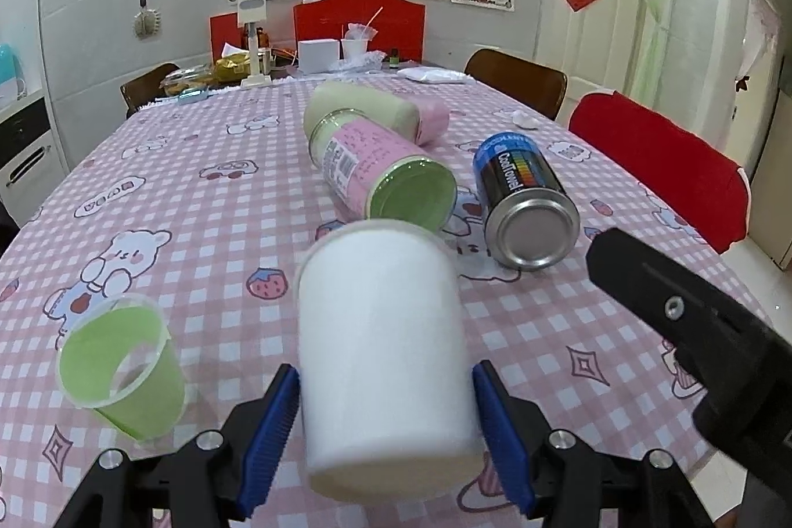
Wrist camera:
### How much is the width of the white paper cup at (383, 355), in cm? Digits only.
5.5

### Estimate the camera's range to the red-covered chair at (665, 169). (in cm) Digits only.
48.5

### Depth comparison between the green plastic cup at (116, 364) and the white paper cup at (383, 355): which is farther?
green plastic cup

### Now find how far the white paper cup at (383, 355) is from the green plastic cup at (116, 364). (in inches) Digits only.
6.1

